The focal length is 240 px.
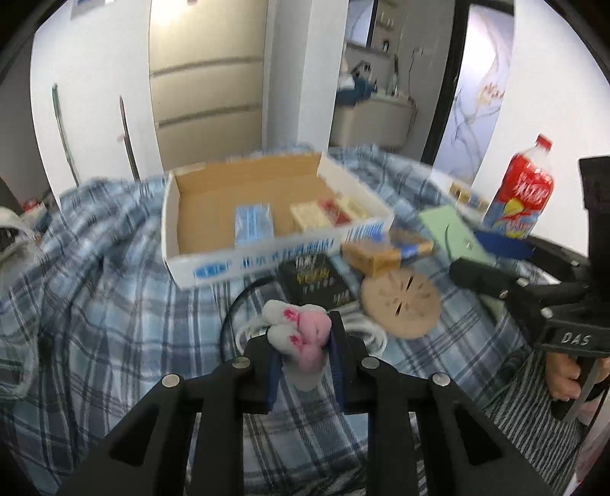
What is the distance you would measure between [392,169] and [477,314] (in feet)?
0.86

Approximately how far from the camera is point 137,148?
3.612 ft

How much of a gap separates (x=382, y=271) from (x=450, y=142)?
79.12 inches

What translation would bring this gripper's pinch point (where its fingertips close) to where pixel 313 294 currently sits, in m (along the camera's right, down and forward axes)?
(0.007, -0.005, 0.057)

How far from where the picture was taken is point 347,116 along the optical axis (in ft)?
4.26

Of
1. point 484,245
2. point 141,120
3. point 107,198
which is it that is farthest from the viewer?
point 141,120

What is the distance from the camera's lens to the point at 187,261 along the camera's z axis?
17.3cm

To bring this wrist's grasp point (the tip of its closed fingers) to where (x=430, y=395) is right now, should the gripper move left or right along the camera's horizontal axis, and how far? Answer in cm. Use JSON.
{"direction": "right", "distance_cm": 4.0}

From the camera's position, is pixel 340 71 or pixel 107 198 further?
pixel 340 71

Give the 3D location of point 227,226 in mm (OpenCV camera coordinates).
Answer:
(-92, -36, 266)

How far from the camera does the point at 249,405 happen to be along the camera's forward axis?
63 millimetres

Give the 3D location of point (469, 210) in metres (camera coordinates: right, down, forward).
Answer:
(0.334, -0.094, 0.383)

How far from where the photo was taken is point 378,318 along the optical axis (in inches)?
7.08

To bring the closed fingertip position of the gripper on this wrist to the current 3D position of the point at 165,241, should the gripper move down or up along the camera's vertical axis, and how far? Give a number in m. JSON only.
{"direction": "up", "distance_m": 0.049}

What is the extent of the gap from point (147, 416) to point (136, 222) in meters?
0.29

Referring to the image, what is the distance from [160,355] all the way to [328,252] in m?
0.19

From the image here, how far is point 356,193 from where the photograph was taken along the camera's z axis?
0.30 metres

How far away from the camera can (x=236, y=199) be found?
0.31 meters

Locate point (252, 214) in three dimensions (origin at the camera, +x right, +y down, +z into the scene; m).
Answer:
(-0.054, -0.044, 0.235)

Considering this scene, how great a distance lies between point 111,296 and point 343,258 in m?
0.24

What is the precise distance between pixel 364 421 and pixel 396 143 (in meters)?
1.99

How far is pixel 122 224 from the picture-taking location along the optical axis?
0.23 metres

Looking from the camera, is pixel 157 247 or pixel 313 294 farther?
pixel 157 247

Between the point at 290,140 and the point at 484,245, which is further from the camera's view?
the point at 290,140

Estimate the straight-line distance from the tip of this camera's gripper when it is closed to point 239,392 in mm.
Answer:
69

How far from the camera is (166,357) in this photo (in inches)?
5.88

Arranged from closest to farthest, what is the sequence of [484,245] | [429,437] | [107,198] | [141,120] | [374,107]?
[429,437]
[484,245]
[107,198]
[141,120]
[374,107]
